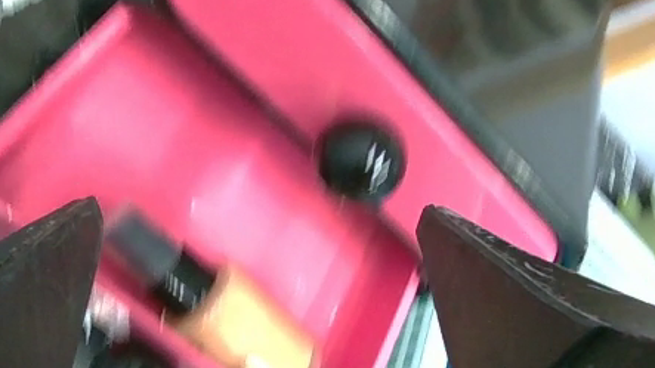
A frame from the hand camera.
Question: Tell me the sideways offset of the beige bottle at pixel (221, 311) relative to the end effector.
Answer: 1.5 cm left

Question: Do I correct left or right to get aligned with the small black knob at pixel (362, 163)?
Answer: right

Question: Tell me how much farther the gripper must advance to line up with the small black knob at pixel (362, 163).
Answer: 2.9 cm

